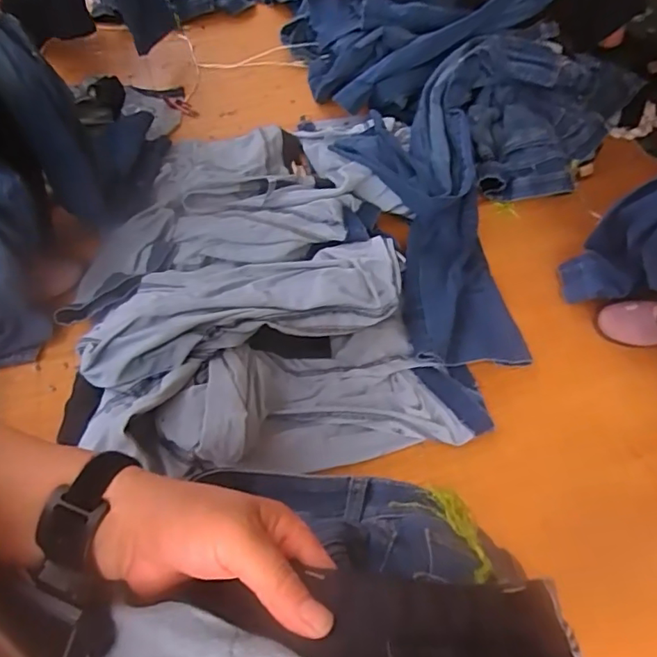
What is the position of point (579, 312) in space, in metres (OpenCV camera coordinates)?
(0.464, -0.034, 1.064)

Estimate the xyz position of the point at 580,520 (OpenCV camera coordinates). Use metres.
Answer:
(0.372, 0.283, 0.875)

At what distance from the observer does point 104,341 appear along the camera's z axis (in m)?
0.763

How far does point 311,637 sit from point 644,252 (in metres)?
0.849

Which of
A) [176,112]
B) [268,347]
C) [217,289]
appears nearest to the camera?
[217,289]

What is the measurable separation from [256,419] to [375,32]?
988 mm

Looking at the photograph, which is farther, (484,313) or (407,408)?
(484,313)

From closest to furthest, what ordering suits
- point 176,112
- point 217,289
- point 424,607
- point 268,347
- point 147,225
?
1. point 424,607
2. point 217,289
3. point 268,347
4. point 147,225
5. point 176,112

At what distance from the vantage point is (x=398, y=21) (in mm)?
1276

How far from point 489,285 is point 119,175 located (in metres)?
0.792

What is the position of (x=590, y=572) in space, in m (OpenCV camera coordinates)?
(0.364, 0.340, 0.829)

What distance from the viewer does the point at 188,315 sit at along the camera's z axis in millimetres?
781

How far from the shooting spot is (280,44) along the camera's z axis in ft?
4.918

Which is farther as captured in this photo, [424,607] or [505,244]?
[505,244]

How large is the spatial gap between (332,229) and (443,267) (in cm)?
24.5

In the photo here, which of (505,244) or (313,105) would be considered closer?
(505,244)

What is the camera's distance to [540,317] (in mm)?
1074

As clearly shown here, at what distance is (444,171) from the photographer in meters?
1.108

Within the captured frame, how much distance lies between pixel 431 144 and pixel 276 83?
542 millimetres

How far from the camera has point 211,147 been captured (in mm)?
1232

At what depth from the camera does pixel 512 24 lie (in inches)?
49.11

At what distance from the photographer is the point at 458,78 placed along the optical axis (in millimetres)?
1156

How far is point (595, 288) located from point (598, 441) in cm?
28.8
